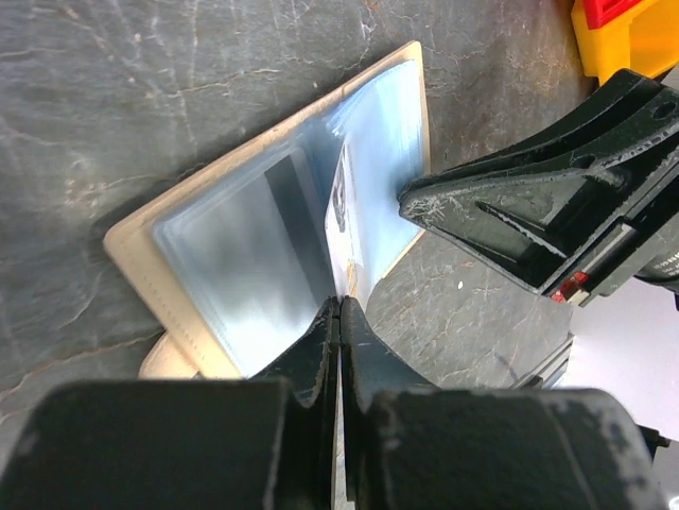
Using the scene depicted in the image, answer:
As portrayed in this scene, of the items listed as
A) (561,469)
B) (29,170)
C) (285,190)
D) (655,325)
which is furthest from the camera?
(655,325)

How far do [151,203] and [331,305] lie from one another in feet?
0.210

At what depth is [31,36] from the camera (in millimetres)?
97

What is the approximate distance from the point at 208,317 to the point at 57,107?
7.7cm

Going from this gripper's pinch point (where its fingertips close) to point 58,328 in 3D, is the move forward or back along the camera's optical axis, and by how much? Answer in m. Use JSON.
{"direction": "back", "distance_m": 0.035}

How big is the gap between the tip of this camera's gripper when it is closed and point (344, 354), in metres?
0.052

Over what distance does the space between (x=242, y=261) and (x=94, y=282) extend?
0.156ft

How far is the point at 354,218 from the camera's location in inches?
7.20

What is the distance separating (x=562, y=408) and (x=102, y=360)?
13.1cm

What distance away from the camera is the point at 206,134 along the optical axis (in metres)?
0.135

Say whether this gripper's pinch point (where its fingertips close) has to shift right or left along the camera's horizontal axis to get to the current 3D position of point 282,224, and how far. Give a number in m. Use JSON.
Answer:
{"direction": "left", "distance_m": 0.022}

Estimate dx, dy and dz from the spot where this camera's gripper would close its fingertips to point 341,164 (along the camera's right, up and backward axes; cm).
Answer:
(0.0, 5.7, -1.8)

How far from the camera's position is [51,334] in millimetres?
113

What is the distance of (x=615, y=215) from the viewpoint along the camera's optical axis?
0.178m

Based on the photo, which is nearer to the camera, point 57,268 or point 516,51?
point 57,268

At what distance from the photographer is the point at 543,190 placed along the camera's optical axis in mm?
188

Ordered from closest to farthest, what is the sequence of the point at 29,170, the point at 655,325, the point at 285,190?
the point at 29,170 → the point at 285,190 → the point at 655,325

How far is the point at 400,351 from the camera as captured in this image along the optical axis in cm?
26.4

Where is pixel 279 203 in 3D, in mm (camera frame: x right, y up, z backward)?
(-25, 20, -156)

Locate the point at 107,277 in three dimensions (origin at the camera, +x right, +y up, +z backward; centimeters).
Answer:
(-7.0, -0.6, -12.1)

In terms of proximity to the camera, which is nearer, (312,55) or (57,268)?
(57,268)

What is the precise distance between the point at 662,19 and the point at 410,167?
1.270 feet

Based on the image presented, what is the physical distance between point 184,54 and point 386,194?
109mm

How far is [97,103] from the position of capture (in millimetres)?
110

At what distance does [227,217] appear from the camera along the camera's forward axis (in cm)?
14.2

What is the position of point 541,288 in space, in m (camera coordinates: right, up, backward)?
(0.096, -0.016, -0.202)

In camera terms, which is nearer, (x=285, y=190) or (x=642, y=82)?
(x=285, y=190)
